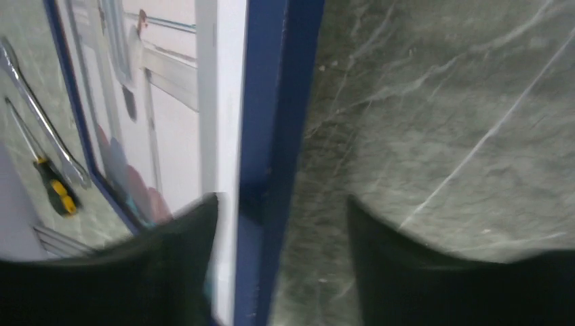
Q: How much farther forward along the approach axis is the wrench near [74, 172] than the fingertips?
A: Along where the gripper points, the separation between its tips and the wrench near [74, 172] is 186 millimetres.
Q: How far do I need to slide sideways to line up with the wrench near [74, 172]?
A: With respect to the gripper tips, the lateral displacement of the wrench near [74, 172] is 322 millimetres to the left.
